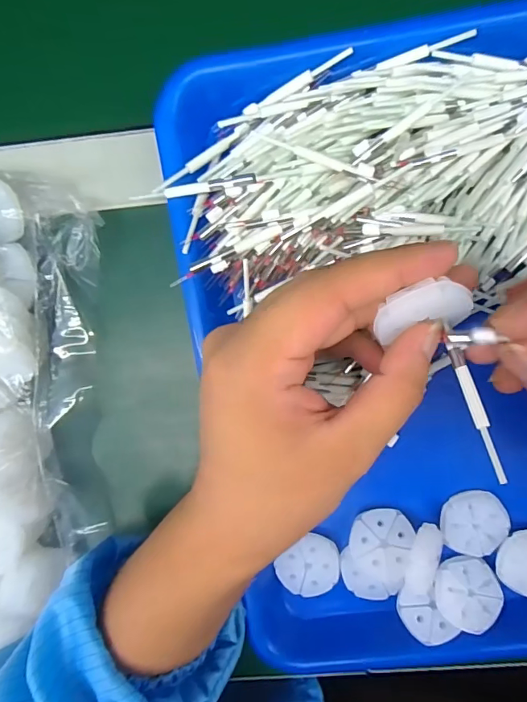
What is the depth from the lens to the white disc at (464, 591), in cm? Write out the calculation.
Opposite edges: (468, 556), (468, 634)
Physical size across the line of sight ~ 4.4 cm
Size in pixels = 634 - 556 = 78 px
Focal length ~ 450 px
Distance from the camera = focal length * physical size / size in pixels = 450 * 4.4 / 78 = 25.4 cm
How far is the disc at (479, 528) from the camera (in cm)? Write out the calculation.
Opposite edges: (439, 524), (511, 524)
Physical size across the line of sight ~ 4.1 cm
Size in pixels = 511 - 439 = 72 px
Distance from the camera = focal length * physical size / size in pixels = 450 * 4.1 / 72 = 25.6 cm
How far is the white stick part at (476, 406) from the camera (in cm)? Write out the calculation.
Opposite edges: (452, 346), (504, 485)
Physical size across the line of sight ~ 5.5 cm
Size in pixels = sqrt((504 - 452)**2 + (485 - 346)**2) = 148 px
Distance from the camera = focal length * physical size / size in pixels = 450 * 5.5 / 148 = 16.7 cm
